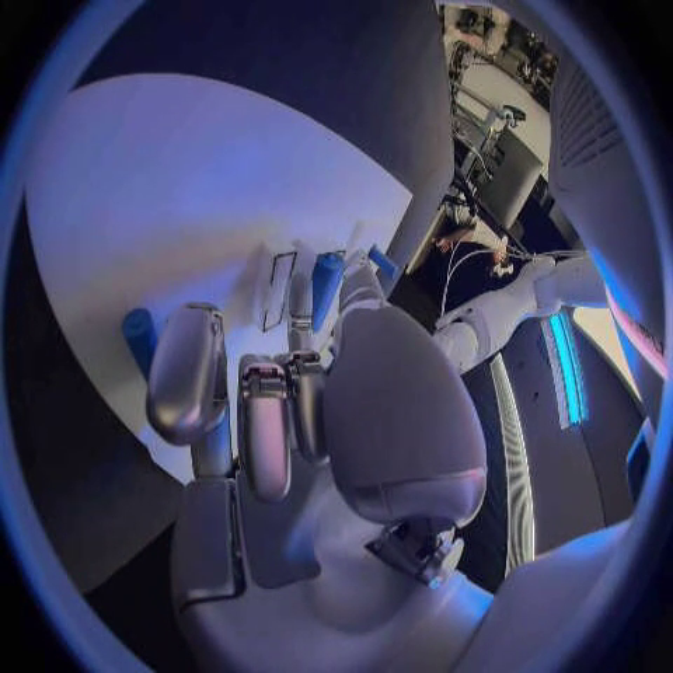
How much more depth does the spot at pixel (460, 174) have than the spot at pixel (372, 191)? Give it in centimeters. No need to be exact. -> Around 39 centimetres, I think.
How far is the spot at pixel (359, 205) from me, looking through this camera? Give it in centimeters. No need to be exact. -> Roughly 17 centimetres from the viewpoint.
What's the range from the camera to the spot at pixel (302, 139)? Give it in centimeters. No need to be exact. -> I'd say 8 centimetres.
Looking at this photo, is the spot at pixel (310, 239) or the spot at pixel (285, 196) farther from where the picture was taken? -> The farther one is the spot at pixel (310, 239).
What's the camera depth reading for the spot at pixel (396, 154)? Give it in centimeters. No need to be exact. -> 16 centimetres.
